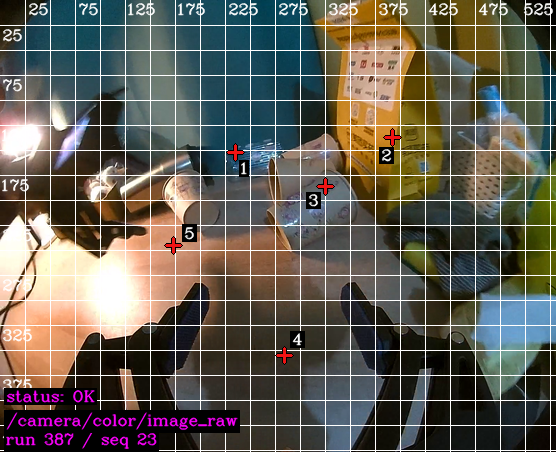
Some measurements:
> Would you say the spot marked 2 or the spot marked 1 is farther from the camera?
the spot marked 1
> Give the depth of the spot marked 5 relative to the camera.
27.3 cm
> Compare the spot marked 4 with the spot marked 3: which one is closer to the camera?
the spot marked 4
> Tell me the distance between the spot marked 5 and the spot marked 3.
21.2 cm
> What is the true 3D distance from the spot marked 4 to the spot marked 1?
32.0 cm
